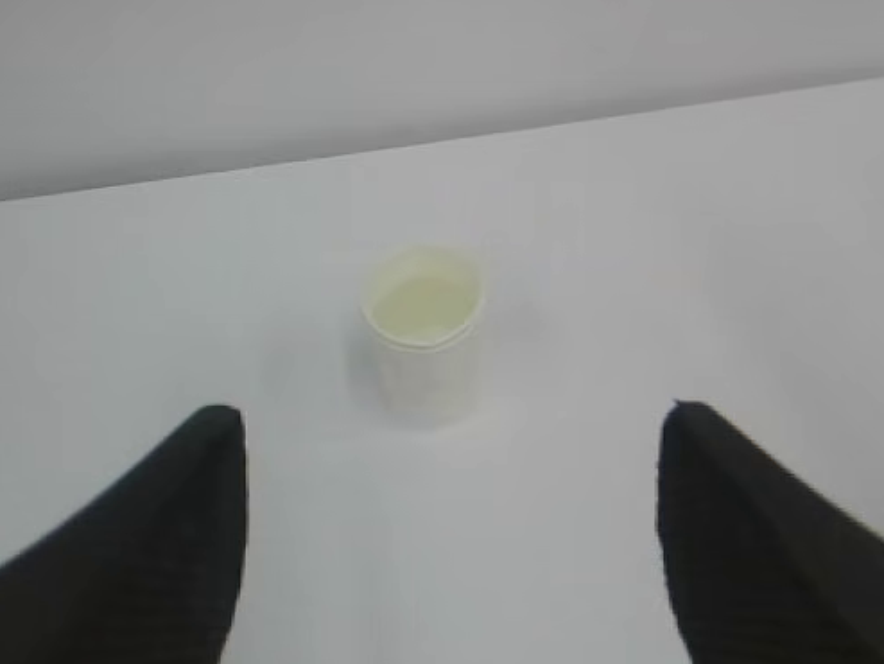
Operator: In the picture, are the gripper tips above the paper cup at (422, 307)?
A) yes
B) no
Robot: B) no
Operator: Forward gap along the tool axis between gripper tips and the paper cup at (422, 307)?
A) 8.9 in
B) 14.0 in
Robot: B) 14.0 in
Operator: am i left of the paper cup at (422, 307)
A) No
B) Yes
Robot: A) No
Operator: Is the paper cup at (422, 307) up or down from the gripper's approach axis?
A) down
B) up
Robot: A) down
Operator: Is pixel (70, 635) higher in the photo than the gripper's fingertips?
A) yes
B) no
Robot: B) no
